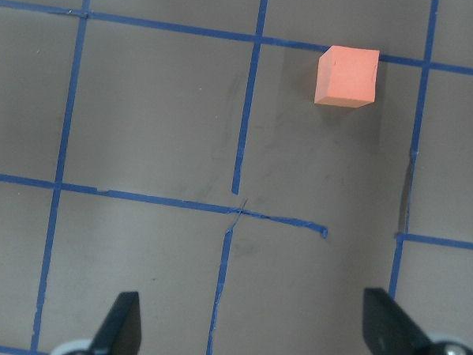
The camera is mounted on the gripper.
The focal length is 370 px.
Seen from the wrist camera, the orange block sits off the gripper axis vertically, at 5.7 inches up.
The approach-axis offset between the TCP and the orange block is 11.9 inches.
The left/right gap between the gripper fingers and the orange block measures 5.4 inches right.
